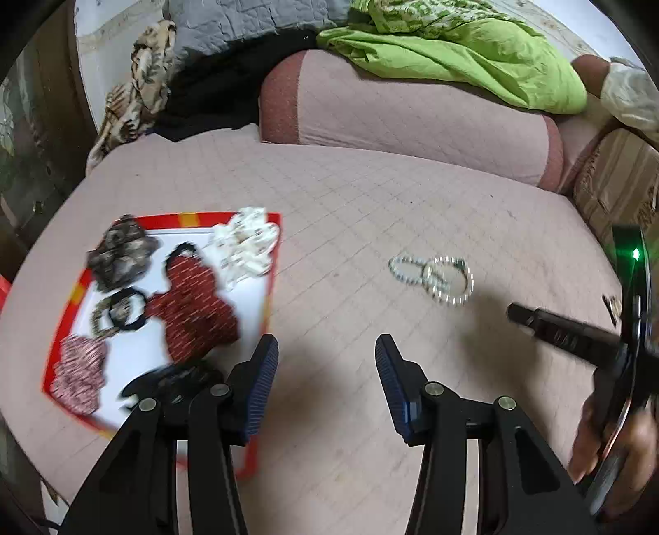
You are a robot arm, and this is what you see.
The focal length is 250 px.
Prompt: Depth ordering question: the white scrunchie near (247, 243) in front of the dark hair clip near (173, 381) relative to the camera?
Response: No

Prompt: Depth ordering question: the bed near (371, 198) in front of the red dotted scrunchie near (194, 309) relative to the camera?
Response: No

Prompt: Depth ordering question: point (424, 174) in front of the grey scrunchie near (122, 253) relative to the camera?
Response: No

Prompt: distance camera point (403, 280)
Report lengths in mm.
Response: 269

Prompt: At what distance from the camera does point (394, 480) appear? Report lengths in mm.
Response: 146

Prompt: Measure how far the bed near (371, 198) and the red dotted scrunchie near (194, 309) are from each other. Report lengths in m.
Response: 0.278

